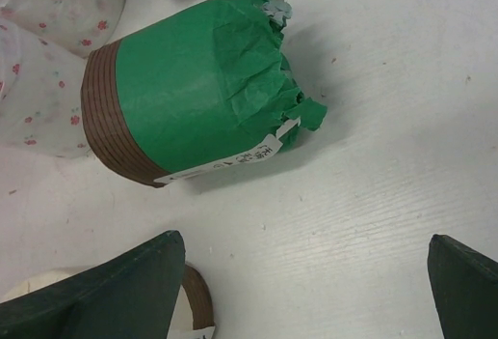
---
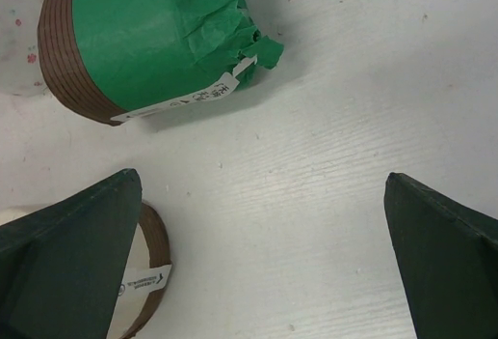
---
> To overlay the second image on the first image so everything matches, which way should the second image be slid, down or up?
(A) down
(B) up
(A)
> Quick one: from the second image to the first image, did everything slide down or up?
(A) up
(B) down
(B)
